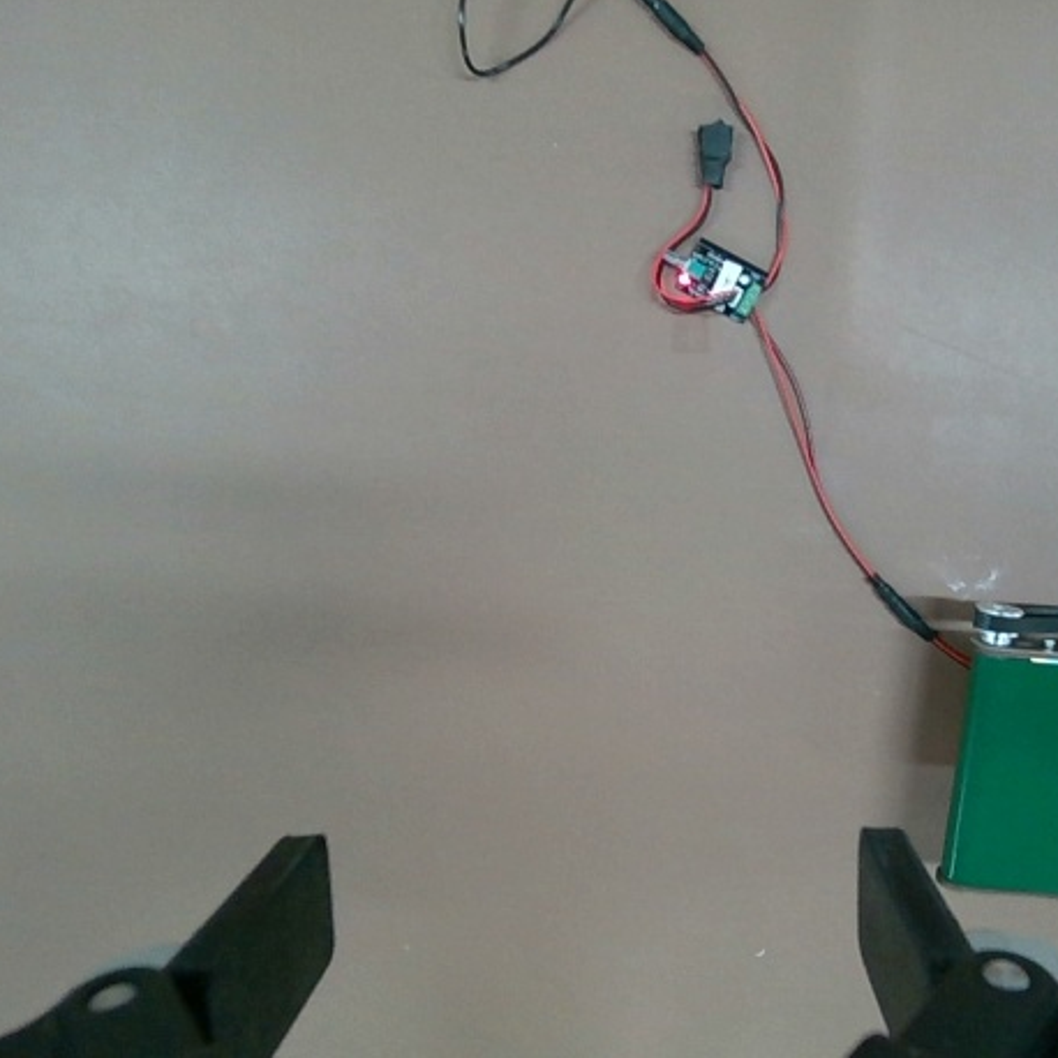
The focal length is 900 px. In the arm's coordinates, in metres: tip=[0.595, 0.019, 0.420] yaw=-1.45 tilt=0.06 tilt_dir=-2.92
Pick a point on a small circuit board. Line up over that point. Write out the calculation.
Small circuit board: at (712, 278)
Going straight down, the gripper lands at: (636, 510)
Gap right in the image ≈ 0.051 m
Gap up in the image ≈ 0.147 m
Image right, in the arm's axes = (cos(yaw), sin(yaw)) = (cos(-1.45), sin(-1.45)) = (0.121, -0.993)
Image up, in the arm's axes = (-sin(yaw), cos(yaw)) = (0.993, 0.121)
Move = gap right × image right + gap up × image up = 0.051 × (0.121, -0.993) + 0.147 × (0.993, 0.121) = (0.152, -0.033) m
Goal = tip + move = (0.595, 0.019) + (0.152, -0.033) = (0.747, -0.014) m
Distance to move = √(0.152² + (-0.033)²) = 0.156 m
Lined up to begin with (within 0.02 m)? 0.156 ≥ 0.02, so no
